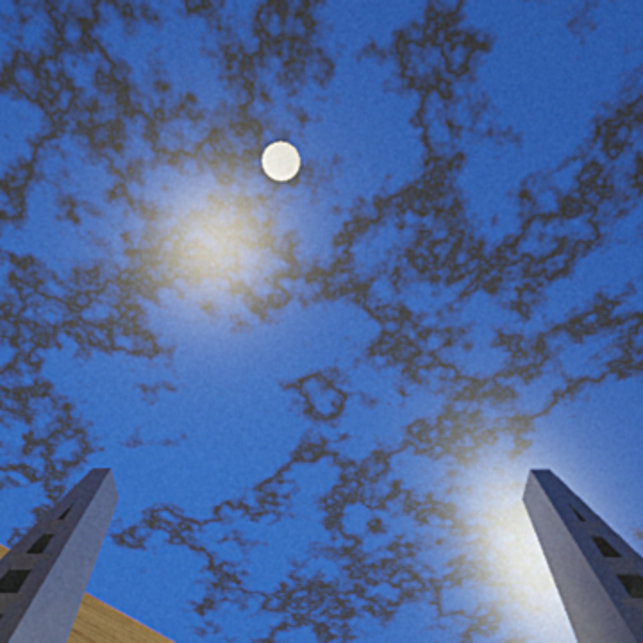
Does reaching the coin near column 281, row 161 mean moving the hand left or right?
Left.

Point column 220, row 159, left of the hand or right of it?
Left.

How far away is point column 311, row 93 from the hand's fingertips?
About 27.9 centimeters.

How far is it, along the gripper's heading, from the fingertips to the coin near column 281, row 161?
About 27.0 centimeters.

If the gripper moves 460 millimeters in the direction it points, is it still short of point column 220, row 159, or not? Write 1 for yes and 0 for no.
0

